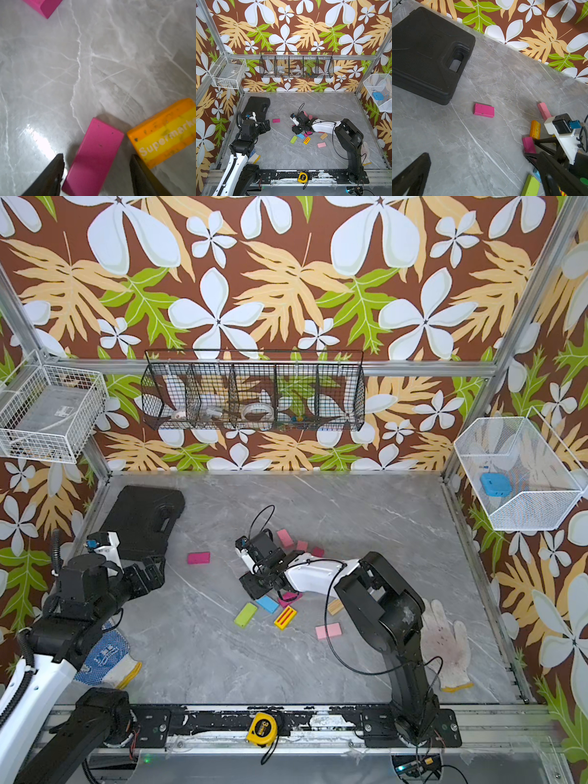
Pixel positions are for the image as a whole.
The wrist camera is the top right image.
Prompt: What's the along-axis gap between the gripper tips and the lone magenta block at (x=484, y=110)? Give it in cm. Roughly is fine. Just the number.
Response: 20

